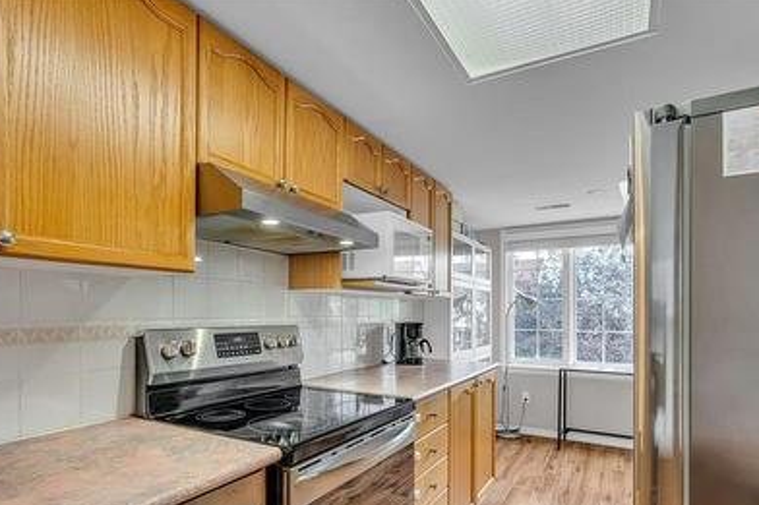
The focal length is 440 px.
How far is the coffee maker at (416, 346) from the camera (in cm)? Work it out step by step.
Endpoints: (413, 321), (413, 365)
Real size ~ 32.4 cm
Apparent size = 365 - 321 = 44 px
Distance from the camera = focal length * real size / apparent size = 440 * 32.4 / 44 = 324.0 cm
